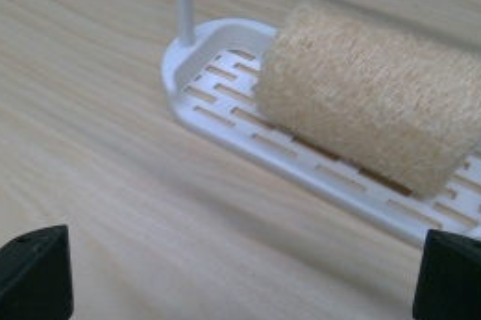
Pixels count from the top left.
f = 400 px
[request] If every pixel's x were replaced by width minus x, which side would the tan loofah roll land on, right or left?
[reply] Left
[request] If you stood beside the camera facing the same way as the lens, which side is the tan loofah roll on, right or left?
[reply] Right
